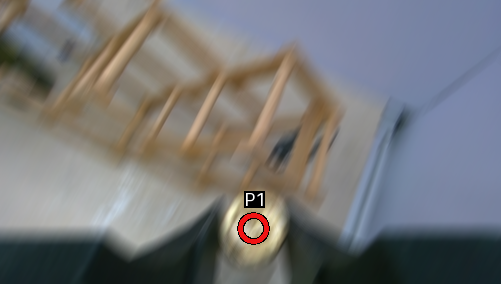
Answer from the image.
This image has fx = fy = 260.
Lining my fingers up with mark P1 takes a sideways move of 0.1 cm to the right.
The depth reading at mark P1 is 11.6 cm.
